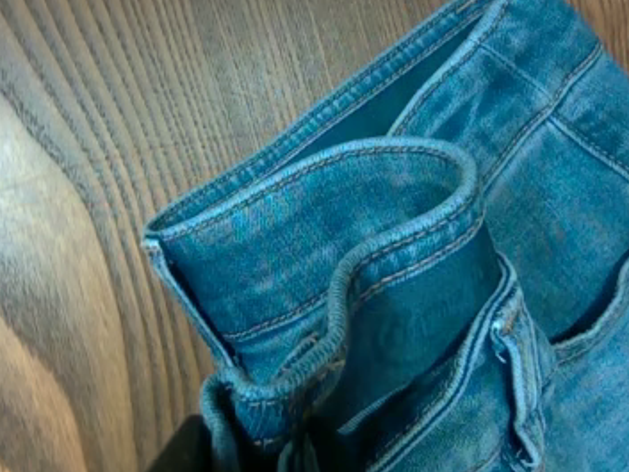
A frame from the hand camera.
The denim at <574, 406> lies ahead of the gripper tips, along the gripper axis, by 3.2in.
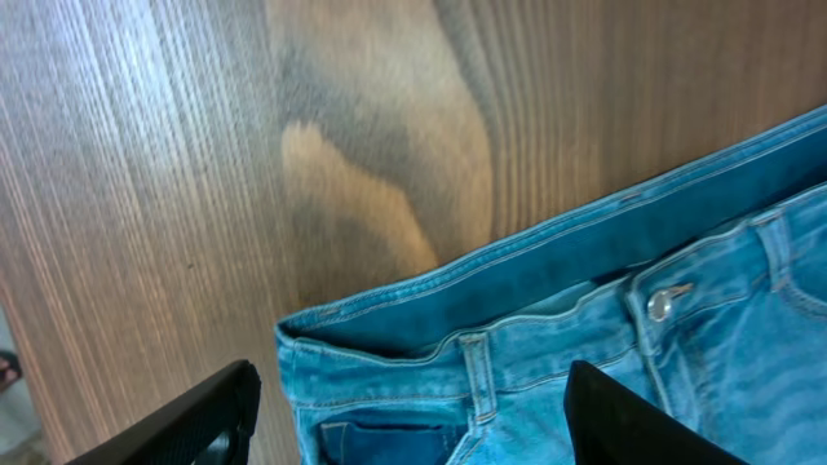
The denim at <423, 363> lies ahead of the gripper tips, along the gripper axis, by 3.6in.
